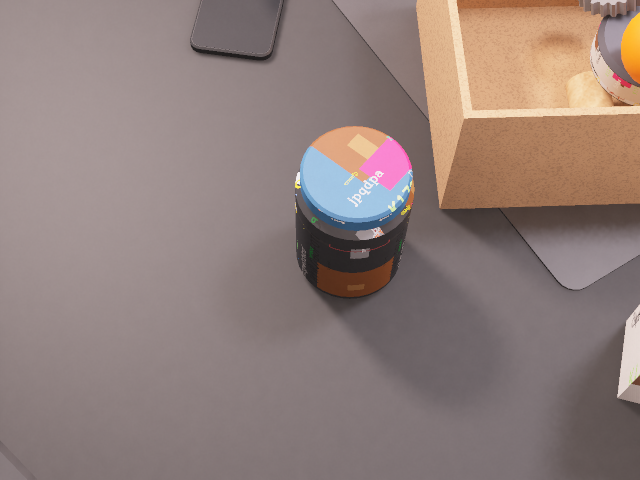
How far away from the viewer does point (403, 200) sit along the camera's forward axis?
0.579 meters

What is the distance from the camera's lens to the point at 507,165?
25.75 inches

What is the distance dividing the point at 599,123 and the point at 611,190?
95mm

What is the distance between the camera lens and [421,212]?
2.320ft

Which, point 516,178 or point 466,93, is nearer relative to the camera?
point 466,93

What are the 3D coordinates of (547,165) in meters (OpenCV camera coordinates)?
(0.161, -0.053, 0.656)

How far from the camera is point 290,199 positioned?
0.711 metres

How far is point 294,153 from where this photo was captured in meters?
0.730

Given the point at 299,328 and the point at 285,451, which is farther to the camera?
the point at 299,328

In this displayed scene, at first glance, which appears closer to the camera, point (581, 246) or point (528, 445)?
point (528, 445)

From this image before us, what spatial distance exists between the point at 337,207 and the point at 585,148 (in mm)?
189

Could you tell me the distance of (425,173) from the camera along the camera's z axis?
72.3cm

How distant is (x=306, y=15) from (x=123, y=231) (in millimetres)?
250

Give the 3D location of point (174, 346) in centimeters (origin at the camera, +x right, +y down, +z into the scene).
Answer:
(-10.3, 7.5, 65.4)

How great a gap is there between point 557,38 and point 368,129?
0.265 m

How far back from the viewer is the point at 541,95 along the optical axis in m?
0.753

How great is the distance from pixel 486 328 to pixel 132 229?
0.891 ft

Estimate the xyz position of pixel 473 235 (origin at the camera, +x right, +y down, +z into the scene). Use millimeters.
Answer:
(116, -3, 699)

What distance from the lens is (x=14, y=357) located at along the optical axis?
2.128 feet

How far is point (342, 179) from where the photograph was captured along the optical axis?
1.913 feet

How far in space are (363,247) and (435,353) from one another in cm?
11.0
